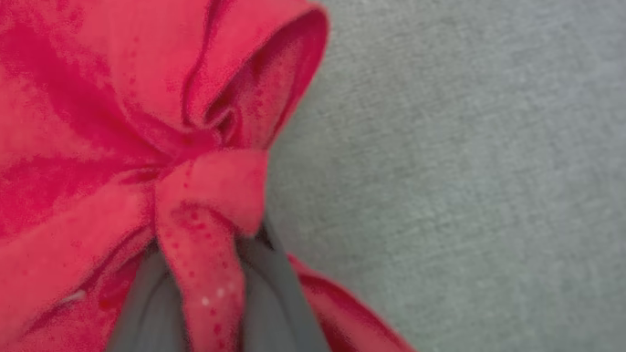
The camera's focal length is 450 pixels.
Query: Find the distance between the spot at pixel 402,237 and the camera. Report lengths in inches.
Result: roughly 5.1 inches
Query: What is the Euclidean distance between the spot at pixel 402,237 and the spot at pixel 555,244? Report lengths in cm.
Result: roughly 4.1 centimeters
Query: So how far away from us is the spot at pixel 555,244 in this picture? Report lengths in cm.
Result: roughly 13.7 centimeters
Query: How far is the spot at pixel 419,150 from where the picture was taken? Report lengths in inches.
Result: roughly 5.2 inches
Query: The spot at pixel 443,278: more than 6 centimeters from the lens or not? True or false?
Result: true
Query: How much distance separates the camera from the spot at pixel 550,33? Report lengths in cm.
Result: roughly 15.0 centimeters
